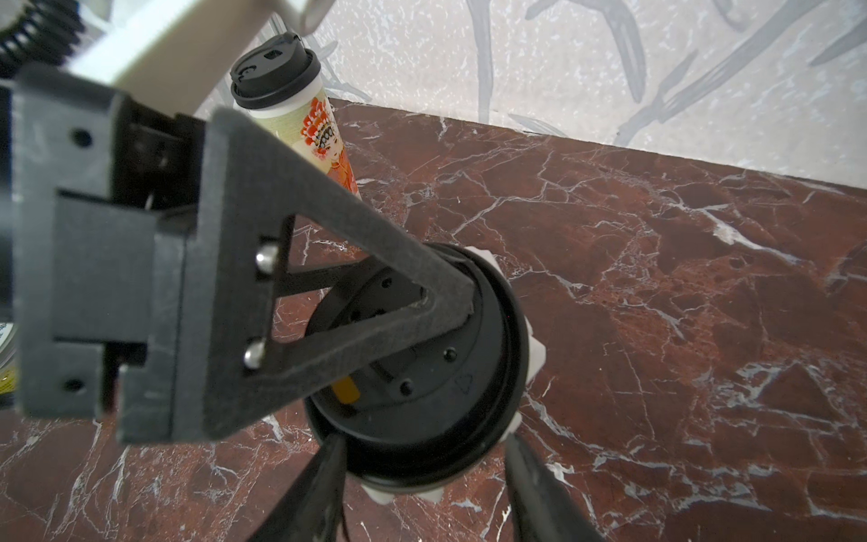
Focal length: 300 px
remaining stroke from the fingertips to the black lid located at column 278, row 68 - 26 centimeters
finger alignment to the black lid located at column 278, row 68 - 13 centimeters to the left, 12 centimeters up
